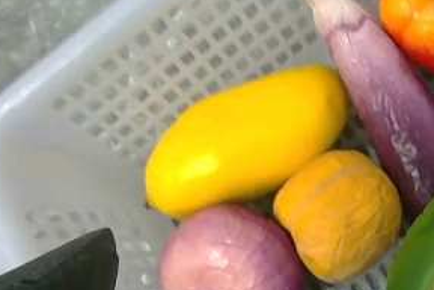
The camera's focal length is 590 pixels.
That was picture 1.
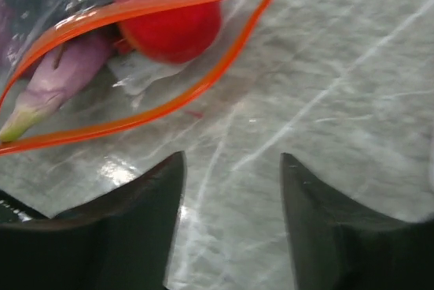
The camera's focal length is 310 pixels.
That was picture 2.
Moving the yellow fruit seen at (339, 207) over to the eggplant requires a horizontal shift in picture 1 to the right.
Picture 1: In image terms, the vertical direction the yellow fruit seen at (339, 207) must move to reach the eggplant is up.
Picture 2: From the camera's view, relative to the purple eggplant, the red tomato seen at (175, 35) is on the right.
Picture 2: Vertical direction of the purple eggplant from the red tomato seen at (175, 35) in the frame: down
